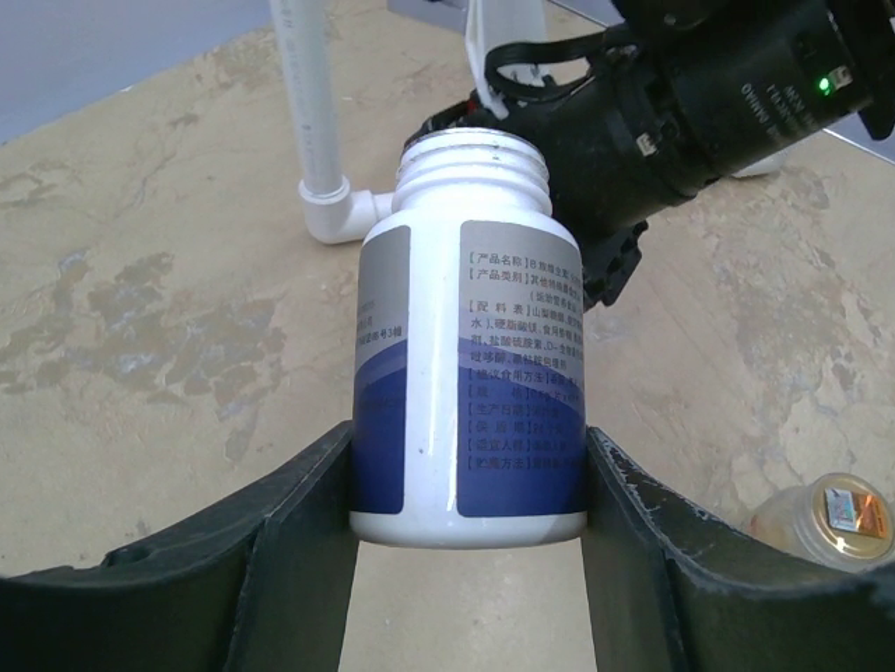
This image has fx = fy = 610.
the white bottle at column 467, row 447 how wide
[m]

0.046 m

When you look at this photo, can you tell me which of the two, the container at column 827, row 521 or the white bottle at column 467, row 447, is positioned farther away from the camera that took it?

the container

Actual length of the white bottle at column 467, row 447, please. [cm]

8.3 cm

